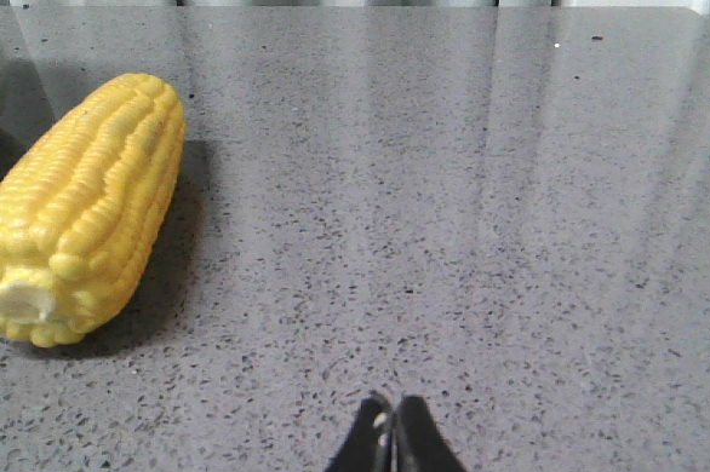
For alignment with the yellow corn cob, is a rightward move of the end effector required?
[A] No [B] Yes
Answer: [A]
Give the depth of the yellow corn cob relative to the camera.
[A] 17.6 cm [B] 31.6 cm [C] 101.9 cm [D] 56.8 cm
Answer: [A]
Looking at the wrist camera feed, what's the up/down separation between the yellow corn cob and the gripper's pointing line?
[A] 2.9 cm up [B] 2.9 cm down
Answer: [A]
